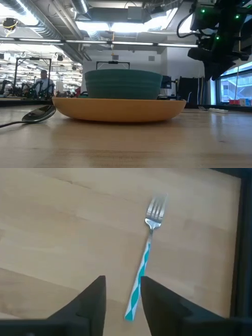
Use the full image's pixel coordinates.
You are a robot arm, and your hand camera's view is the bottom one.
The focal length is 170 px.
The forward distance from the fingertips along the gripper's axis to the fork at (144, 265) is 111 mm.
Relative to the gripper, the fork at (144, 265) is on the right.
